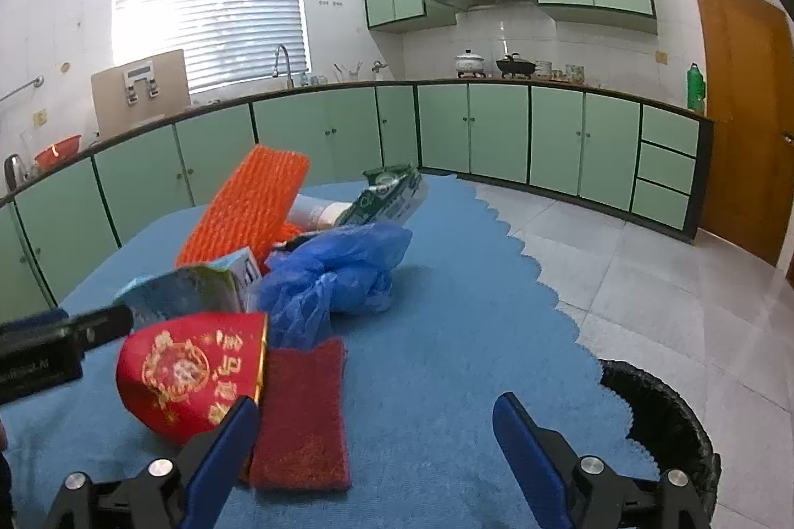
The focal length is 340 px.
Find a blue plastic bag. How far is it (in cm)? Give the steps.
Position in the image: (340, 271)
Edges: (319, 235), (350, 313)
Size in pixels = sqrt((350 - 319)^2 + (313 - 235)^2) = 84 px
Real size ≈ 5.4 cm
Depth = focal length * real size / size in pixels = 340 * 5.4 / 84 = 21.9 cm
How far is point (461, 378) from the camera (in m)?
0.173
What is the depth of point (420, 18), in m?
2.007
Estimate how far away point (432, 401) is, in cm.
16.3
